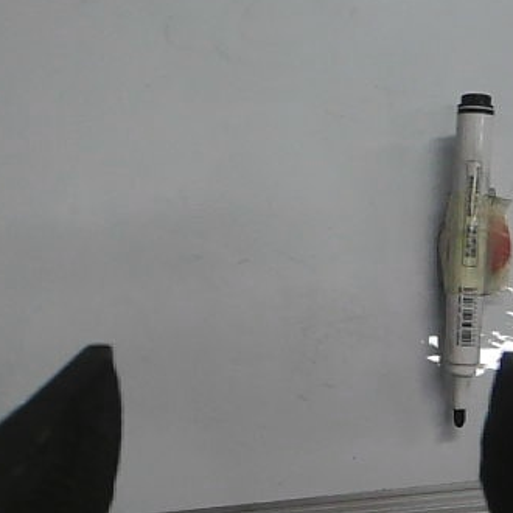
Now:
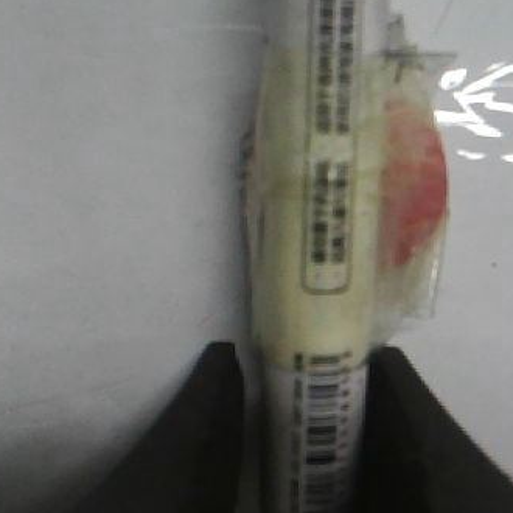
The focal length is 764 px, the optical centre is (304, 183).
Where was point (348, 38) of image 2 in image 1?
[477, 190]
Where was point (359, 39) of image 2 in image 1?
[480, 190]
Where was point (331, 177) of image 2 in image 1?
[471, 229]
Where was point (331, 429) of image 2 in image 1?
[471, 314]
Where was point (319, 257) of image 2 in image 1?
[467, 255]
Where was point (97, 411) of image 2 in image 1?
[380, 323]
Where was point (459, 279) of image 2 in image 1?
out of view
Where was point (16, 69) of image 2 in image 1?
[364, 201]
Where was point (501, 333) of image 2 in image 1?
out of view
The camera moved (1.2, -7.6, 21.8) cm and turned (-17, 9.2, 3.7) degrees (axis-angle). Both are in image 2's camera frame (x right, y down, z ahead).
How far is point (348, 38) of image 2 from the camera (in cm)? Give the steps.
In image 1: (477, 190)
Lens distortion: small
Without the rotation = (477, 190) rotated by (17, -9.2, -3.7) degrees = (348, -48)
Parallax in y = -48 − 38 = -86 px
Pixels from centre = -48 − 183 = -231 px
Depth = (focal length × move down − pixels from centre × move ahead) / parallax = (764 × (-7.6) − (-231) × 21.8) / (-86) = (-5806.4 − (-5035.8)) / (-86) = -770.6 / (-86) = 9.0 cm
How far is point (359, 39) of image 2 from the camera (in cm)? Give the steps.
In image 1: (480, 190)
Lens distortion: small
Without the rotation = (480, 190) rotated by (17, -9.2, -3.7) degrees = (351, -48)
Parallax in y = -48 − 39 = -87 px
Pixels from centre = -48 − 183 = -231 px
Depth = (focal length × move down − pixels from centre × move ahead) / parallax = (764 × (-7.6) − (-231) × 21.8) / (-87) = (-5806.4 − (-5035.8)) / (-87) = -770.6 / (-87) = 8.9 cm
